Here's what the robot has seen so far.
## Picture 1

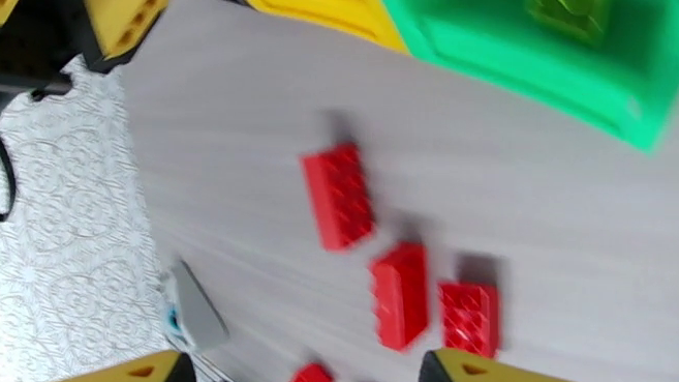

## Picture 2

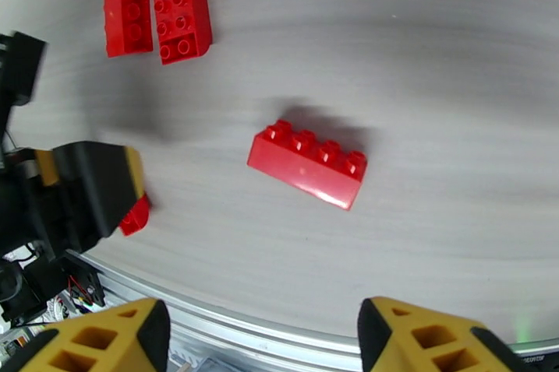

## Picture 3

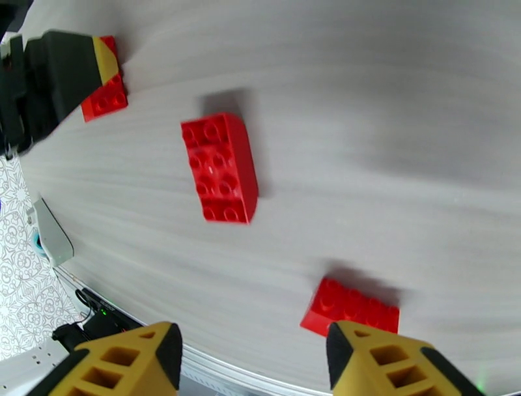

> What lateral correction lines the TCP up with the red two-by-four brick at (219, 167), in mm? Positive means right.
-22
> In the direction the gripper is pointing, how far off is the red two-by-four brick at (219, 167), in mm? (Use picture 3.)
79
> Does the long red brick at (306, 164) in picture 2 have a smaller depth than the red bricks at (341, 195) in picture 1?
Yep
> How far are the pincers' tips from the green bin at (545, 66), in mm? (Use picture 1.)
128
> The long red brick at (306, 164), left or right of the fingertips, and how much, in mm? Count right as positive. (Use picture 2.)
18
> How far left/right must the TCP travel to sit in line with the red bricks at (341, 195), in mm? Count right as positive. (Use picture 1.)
15
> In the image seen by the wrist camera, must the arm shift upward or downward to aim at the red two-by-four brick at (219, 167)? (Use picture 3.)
up
